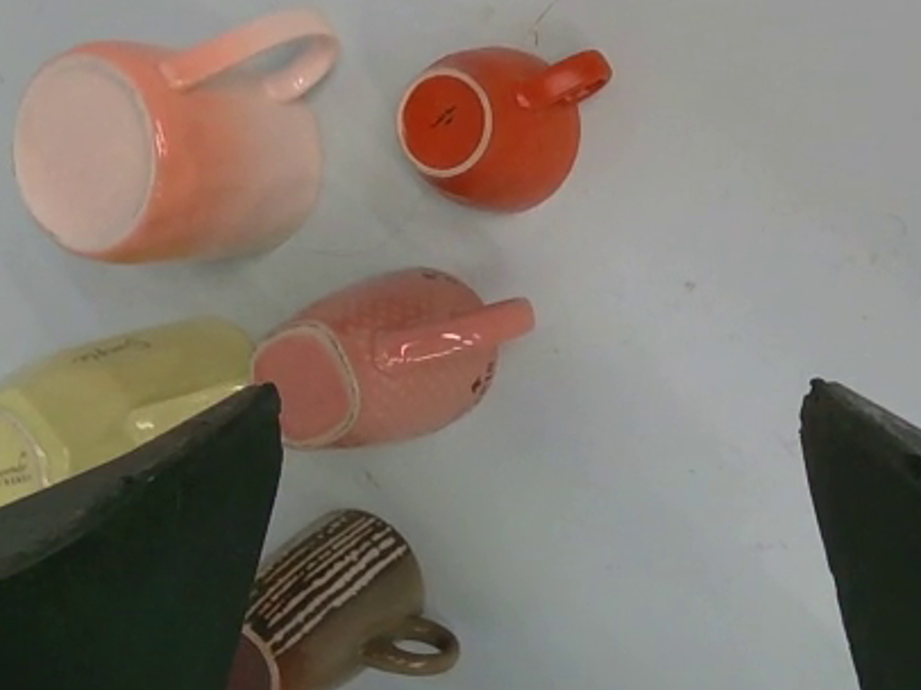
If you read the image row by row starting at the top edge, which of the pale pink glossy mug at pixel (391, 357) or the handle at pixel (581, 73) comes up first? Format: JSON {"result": "the handle"}
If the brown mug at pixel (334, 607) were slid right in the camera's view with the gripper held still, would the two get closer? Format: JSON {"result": "yes"}
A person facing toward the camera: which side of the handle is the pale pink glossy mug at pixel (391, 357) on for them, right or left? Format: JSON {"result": "right"}
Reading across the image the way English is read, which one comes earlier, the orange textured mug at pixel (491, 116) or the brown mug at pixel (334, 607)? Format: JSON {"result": "the brown mug"}
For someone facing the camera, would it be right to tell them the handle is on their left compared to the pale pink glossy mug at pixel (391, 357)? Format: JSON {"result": "yes"}
